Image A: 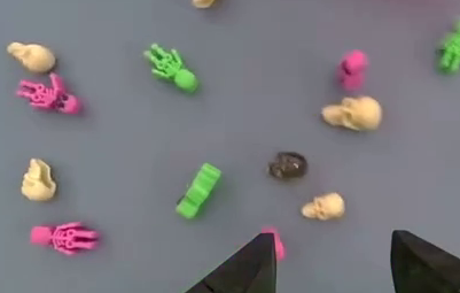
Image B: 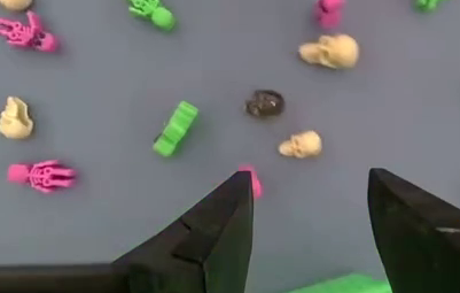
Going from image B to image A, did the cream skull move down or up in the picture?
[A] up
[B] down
B
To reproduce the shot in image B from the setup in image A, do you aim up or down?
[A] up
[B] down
B
